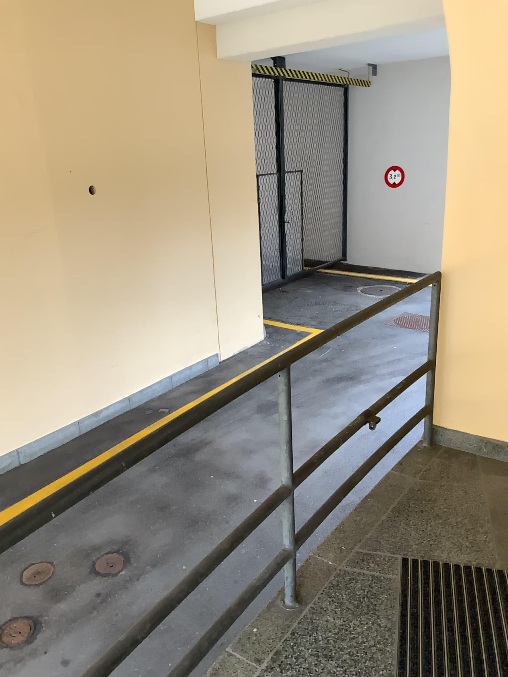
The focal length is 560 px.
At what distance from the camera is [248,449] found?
4816 mm

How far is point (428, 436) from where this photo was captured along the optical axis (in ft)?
9.92

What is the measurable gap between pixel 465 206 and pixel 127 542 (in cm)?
292

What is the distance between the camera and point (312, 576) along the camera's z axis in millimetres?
2102

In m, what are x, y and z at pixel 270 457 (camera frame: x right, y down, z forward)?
(0.14, 1.05, 4.68)

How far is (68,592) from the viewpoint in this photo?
3.32 meters

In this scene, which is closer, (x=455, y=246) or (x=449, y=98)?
(x=449, y=98)

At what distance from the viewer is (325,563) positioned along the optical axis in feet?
7.11

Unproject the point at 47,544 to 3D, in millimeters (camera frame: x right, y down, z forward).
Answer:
(-1374, 1432, 3768)

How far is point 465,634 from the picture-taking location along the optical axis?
1.83 metres

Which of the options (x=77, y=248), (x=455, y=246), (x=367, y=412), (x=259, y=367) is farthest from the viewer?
(x=77, y=248)

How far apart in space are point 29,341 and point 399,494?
132 inches

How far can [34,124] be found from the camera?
4445 millimetres

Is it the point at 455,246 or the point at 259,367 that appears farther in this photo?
the point at 455,246

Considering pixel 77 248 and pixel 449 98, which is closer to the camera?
pixel 449 98

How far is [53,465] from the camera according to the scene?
480 centimetres

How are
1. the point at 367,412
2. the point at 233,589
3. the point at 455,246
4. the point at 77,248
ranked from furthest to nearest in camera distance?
the point at 77,248
the point at 233,589
the point at 455,246
the point at 367,412

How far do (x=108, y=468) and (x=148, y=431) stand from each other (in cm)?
12

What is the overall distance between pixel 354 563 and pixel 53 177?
12.7 feet

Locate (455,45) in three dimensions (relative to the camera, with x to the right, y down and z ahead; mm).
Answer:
(884, -1252, 2461)

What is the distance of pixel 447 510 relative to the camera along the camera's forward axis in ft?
8.06

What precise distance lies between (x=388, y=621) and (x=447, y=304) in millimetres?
1516

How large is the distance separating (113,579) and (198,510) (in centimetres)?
79
